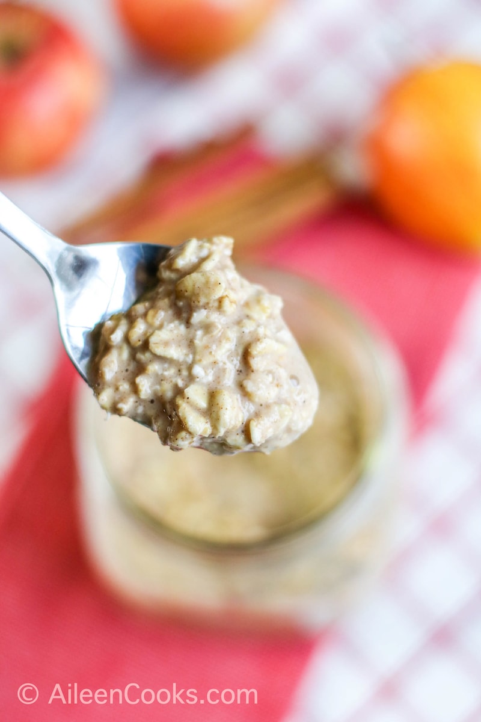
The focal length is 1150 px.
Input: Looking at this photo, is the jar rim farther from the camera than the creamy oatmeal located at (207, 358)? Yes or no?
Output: yes
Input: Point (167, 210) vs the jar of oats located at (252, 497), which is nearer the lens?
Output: jar of oats located at (252, 497)
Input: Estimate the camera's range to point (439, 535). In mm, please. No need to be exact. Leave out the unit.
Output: 340
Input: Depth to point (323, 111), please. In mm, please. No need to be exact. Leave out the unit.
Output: 384
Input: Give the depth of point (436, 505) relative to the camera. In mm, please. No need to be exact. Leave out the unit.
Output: 342
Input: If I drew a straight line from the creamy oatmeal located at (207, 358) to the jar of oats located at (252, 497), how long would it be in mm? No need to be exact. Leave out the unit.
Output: 76
